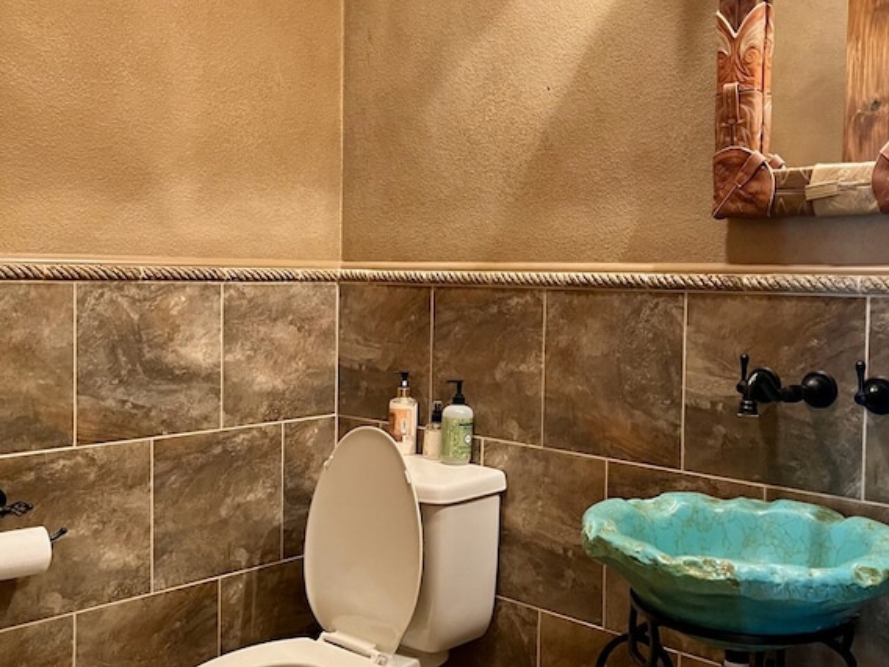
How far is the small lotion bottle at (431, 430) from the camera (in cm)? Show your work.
Edges: (434, 400), (431, 459)
Real size ≈ 13.7 cm
Apparent size = √((434 − 431)² + (459 − 400)²) = 59 px
Focal length ≈ 960 px
Depth = focal length × real size ÷ apparent size = 960 × 13.7 ÷ 59 = 222.9 cm
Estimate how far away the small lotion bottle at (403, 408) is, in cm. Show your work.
Edges: (404, 370), (404, 454)
Real size ≈ 19.7 cm
Apparent size = 454 − 370 = 84 px
Depth = focal length × real size ÷ apparent size = 960 × 19.7 ÷ 84 = 225.1 cm
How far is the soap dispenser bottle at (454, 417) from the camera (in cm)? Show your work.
Edges: (459, 379), (455, 464)
Real size ≈ 19.4 cm
Apparent size = √((459 − 455)² + (464 − 379)²) = 85 px
Depth = focal length × real size ÷ apparent size = 960 × 19.4 ÷ 85 = 219.1 cm
